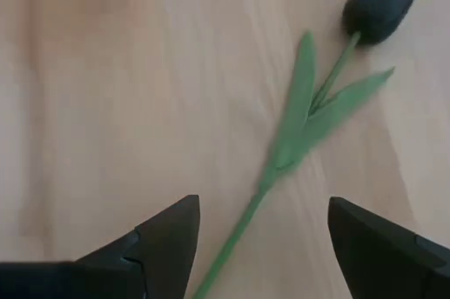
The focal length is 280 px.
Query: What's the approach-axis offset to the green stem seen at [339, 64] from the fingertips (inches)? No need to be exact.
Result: 3 inches
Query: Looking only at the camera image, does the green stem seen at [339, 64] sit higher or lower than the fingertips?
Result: Higher
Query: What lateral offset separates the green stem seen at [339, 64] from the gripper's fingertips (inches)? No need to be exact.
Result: 2 inches right
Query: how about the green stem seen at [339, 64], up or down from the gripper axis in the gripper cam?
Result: Up
